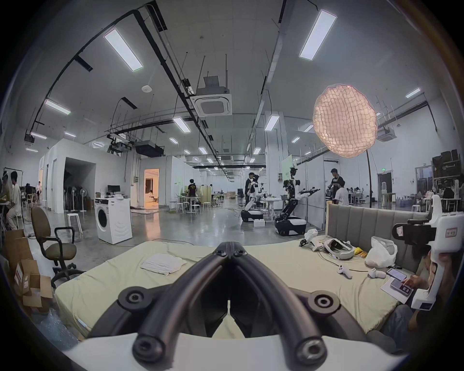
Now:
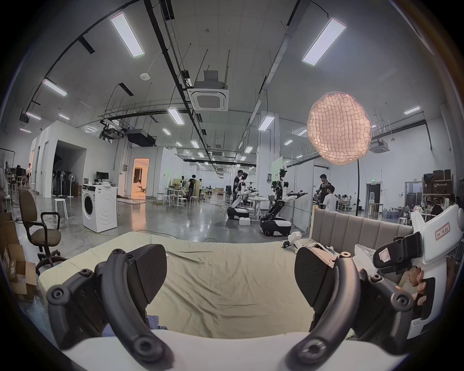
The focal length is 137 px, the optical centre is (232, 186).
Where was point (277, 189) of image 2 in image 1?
[289, 188]
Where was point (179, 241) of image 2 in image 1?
[195, 247]
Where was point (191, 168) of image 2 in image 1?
[201, 175]
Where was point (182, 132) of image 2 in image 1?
[189, 140]
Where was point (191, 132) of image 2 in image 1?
[198, 139]
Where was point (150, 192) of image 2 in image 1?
[162, 201]
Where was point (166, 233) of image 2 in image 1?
[181, 240]
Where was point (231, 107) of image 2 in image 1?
[235, 110]
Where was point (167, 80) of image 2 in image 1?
[169, 90]
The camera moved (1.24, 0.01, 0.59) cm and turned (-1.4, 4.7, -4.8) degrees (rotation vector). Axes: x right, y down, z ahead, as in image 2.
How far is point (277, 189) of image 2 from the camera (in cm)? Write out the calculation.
In image 1: (289, 188)
Lens distortion: small
Corrected for the turn = (289, 188) rotated by (1.4, -4.7, 4.8) degrees = (276, 189)
Shift in x = 276 - 277 = -1 px, too small to triangulate
Depth by eye ~ 303.7 cm
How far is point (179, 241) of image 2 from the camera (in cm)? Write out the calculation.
In image 1: (195, 247)
Lens distortion: too large to triangulate
Depth by eye ~ 112.5 cm
